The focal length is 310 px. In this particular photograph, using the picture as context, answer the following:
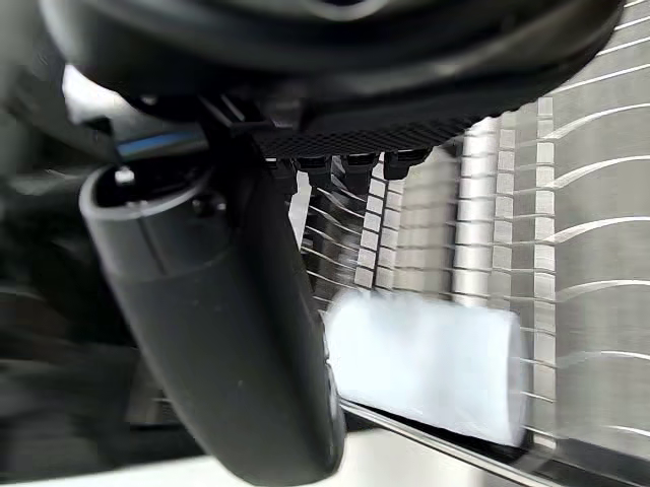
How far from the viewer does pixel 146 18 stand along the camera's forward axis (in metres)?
0.040

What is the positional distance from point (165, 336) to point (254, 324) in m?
0.016

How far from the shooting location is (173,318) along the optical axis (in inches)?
2.12

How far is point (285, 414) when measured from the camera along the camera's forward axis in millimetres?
73

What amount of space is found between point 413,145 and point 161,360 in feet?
0.249

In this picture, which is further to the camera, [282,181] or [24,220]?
[24,220]

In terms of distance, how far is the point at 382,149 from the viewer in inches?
3.26

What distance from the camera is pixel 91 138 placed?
19.9cm

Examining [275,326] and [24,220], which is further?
[24,220]

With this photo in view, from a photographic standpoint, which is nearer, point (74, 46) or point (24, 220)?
point (74, 46)

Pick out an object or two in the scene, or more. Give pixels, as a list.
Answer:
- white cup (427,365)

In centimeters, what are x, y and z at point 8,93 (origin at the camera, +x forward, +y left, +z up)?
(17.6, 19.1, 9.1)

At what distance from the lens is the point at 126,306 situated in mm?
54

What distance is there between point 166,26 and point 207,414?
7.0 centimetres

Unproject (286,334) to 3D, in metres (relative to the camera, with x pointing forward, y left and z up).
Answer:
(0.068, 0.010, -0.019)

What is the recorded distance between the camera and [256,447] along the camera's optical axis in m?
0.075

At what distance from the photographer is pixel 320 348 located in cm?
8.5
